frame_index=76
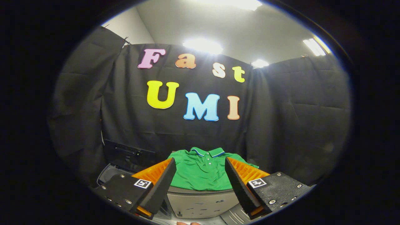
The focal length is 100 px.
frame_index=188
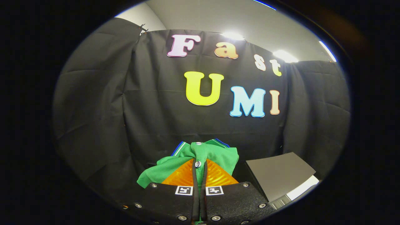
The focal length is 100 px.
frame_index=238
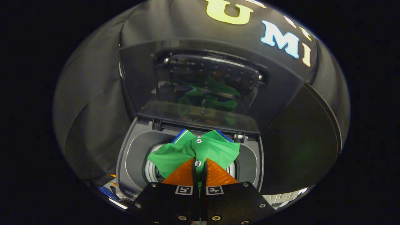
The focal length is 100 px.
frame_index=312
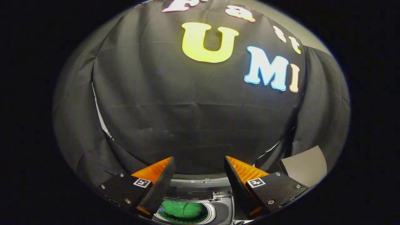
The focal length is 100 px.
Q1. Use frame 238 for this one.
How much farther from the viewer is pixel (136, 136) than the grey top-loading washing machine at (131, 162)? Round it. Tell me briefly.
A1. About 0.04 m.

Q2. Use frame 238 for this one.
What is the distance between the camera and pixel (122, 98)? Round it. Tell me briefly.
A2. 0.48 m.

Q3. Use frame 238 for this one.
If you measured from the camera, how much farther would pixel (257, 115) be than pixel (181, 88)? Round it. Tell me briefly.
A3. Roughly 0.04 m.

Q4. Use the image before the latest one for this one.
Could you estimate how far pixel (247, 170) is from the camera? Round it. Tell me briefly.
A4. Estimated at 0.23 m.

